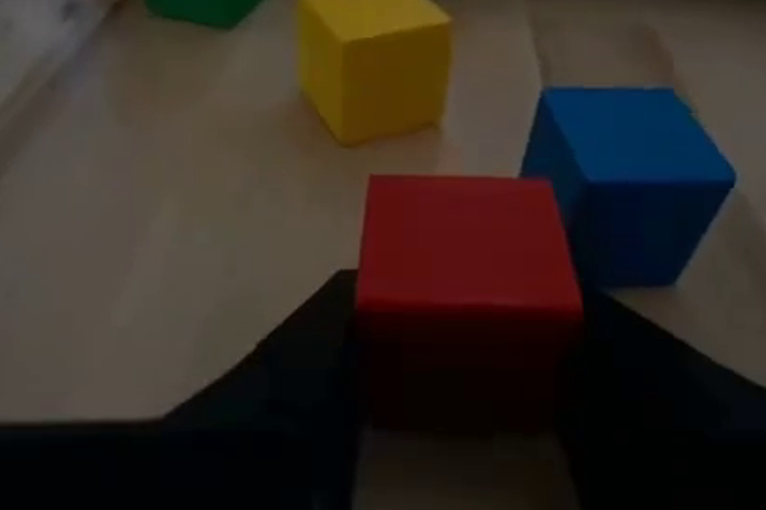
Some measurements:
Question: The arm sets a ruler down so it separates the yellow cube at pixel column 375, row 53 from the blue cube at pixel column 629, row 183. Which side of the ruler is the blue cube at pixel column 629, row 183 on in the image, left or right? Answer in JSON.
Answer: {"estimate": "right"}

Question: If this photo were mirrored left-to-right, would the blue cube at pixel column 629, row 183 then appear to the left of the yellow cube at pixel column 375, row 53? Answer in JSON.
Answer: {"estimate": "yes"}

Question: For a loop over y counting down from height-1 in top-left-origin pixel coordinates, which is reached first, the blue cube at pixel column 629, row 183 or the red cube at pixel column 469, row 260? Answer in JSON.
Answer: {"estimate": "the red cube"}

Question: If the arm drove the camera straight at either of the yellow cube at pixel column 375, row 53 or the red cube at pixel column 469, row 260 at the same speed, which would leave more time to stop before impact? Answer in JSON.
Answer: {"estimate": "the yellow cube"}

